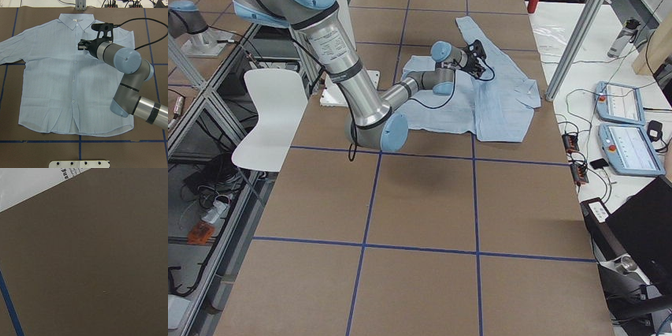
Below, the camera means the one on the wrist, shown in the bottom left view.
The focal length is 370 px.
camera distance difference point (40, 202) vs point (106, 310): 116 millimeters.
camera range to point (144, 322): 517 millimeters.
camera-to-point (155, 247) distance: 571 millimeters.
depth at point (103, 297): 545 millimeters.
true distance point (40, 202) to point (58, 307): 204 millimeters.
point (155, 247) / point (87, 293) distance: 128 millimeters.
point (103, 297) ↔ point (106, 310) distance: 20 millimeters.
